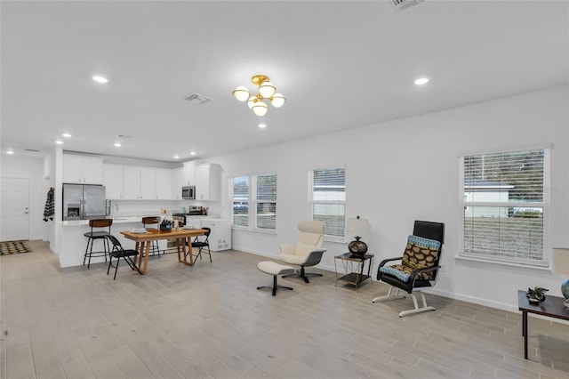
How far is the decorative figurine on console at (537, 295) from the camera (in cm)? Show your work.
Opposite edges: (527, 291), (548, 291)
Physical span: about 20.8 cm
Span in the image = 548 - 527 = 21 px
Focal length: about 280 px
Distance from the camera = focal length * physical span / span in the image = 280 * 20.8 / 21 = 277.3 cm
